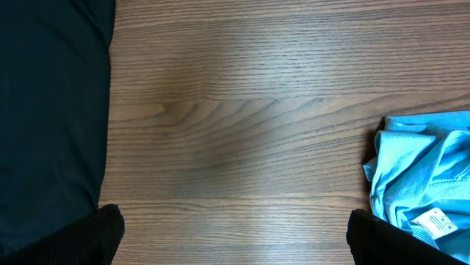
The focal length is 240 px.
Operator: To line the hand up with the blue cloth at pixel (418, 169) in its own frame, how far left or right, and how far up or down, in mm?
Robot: Right 204 millimeters; down 79 millimeters
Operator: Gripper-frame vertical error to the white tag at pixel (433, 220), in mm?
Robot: Down 145 millimeters
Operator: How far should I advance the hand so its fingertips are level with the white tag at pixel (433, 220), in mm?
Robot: Roughly 137 millimeters
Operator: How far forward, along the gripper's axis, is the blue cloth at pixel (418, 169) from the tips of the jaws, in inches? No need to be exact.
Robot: Roughly 6 inches
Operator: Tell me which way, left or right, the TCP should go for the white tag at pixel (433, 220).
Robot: Right
